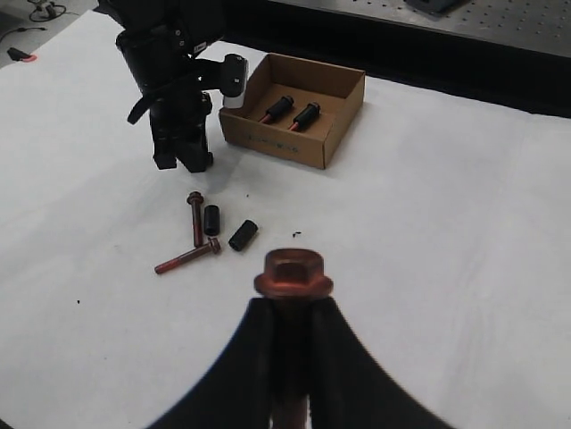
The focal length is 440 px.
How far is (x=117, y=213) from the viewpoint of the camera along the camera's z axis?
0.532m

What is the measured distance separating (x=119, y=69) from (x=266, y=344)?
729 mm

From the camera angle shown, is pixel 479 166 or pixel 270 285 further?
pixel 479 166

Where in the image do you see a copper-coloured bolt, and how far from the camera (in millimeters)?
(293, 272), 104 millimeters

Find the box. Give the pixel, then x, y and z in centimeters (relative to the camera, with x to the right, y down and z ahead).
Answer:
(286, 144), at (-0.4, -6.2, 54.3)

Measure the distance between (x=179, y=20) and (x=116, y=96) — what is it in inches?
12.12

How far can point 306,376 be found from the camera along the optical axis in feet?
0.271

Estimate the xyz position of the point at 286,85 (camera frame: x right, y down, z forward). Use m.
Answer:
(-0.005, -0.164, 0.655)

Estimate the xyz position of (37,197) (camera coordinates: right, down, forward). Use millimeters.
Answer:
(-322, 5, 559)

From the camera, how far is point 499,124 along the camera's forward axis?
1.865ft

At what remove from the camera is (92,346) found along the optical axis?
0.430 metres

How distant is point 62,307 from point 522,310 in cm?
46.0

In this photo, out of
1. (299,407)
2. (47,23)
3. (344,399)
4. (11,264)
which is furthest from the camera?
(47,23)

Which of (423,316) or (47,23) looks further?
(47,23)

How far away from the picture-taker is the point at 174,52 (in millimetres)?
426

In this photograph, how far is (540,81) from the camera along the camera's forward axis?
1.928 ft

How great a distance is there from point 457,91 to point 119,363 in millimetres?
550

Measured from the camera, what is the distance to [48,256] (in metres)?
0.502

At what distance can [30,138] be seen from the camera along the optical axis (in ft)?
2.072
